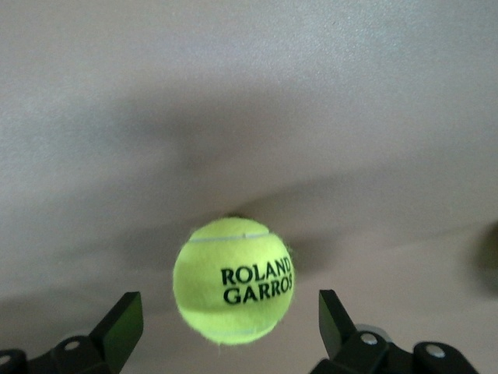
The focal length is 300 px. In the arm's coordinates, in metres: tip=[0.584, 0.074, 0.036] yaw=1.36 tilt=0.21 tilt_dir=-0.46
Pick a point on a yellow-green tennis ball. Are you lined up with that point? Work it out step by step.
Yellow-green tennis ball: pixel (234, 270)
Spot straight below the gripper: (230, 298)
Error right in the picture: about 0.003 m
Error up in the picture: about 0.024 m
Picture right, in the arm's axes = (cos(yaw), sin(yaw)) = (cos(1.36), sin(1.36)) = (0.209, 0.978)
Picture up, in the arm's axes = (-sin(yaw), cos(yaw)) = (-0.978, 0.209)
Move = error right * picture right + error up * picture up = 0.003 * (0.209, 0.978) + 0.024 * (-0.978, 0.209) = (-0.023, 0.008) m
Target = tip + move = (0.584, 0.074) + (-0.023, 0.008) = (0.561, 0.082) m
Length of the move = sqrt((-0.023)^2 + 0.008^2) = 0.024 m
Lined up (within 0.02 m)? 0.024 >= 0.02, so no
